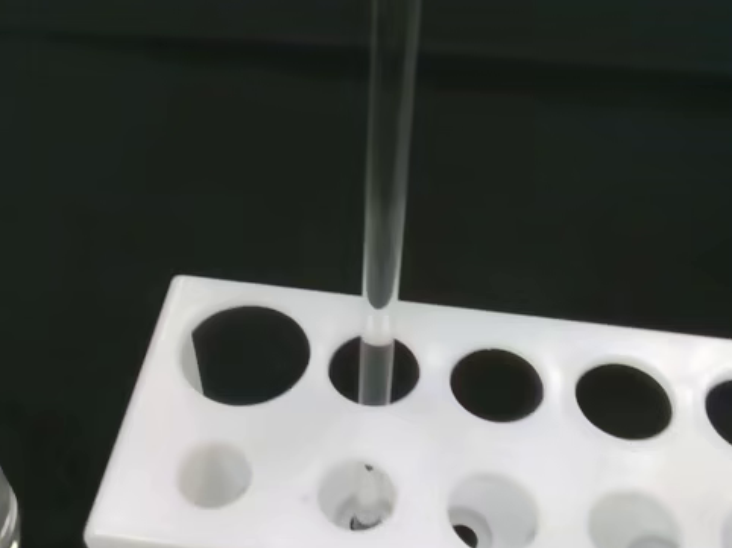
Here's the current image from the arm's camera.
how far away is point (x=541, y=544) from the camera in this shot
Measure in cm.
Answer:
18.9 cm
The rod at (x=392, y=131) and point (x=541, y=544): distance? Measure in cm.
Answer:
8.8 cm
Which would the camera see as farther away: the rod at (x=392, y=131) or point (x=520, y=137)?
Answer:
point (x=520, y=137)
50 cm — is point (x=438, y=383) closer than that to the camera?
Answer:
yes
